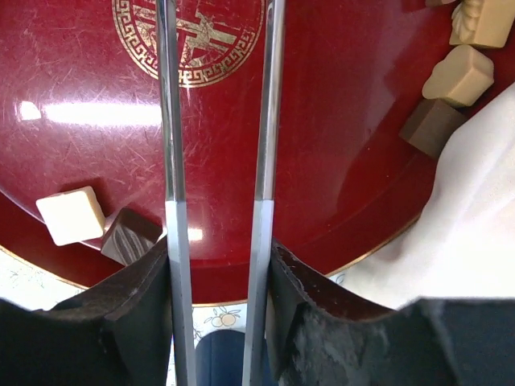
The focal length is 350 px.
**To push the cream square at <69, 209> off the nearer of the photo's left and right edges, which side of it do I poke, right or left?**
right

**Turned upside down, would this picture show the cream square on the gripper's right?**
yes

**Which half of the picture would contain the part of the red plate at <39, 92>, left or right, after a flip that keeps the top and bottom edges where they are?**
right

